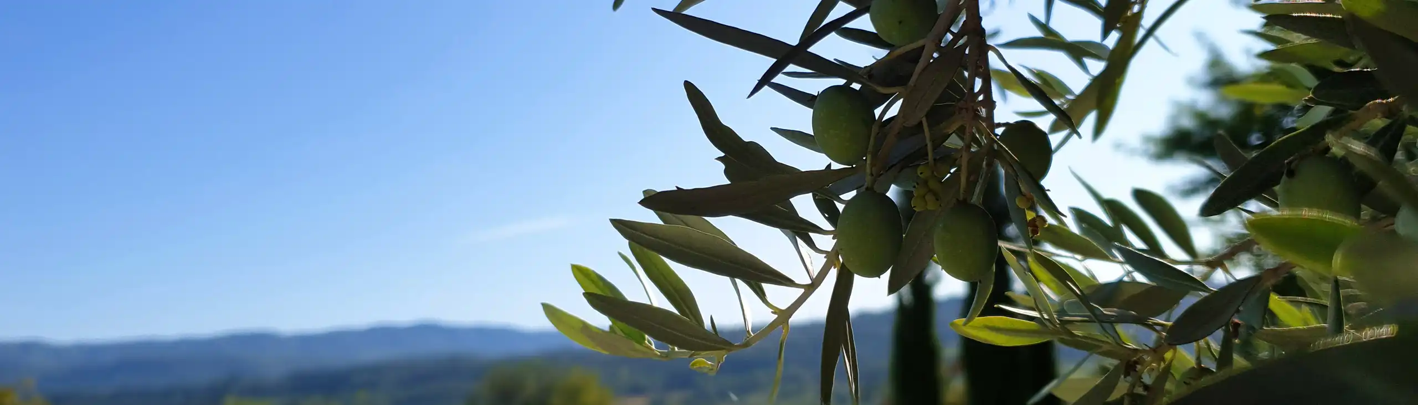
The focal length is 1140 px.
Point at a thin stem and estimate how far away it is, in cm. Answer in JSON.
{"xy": [794, 303], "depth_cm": 36.1}
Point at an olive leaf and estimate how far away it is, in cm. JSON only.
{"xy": [742, 193], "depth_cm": 29.1}
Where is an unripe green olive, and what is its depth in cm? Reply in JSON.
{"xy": [869, 234], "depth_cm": 29.4}
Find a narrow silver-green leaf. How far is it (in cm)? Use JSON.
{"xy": [759, 46], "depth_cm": 30.7}
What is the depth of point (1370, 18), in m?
0.237
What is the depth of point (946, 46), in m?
0.293
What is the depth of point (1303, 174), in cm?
29.2
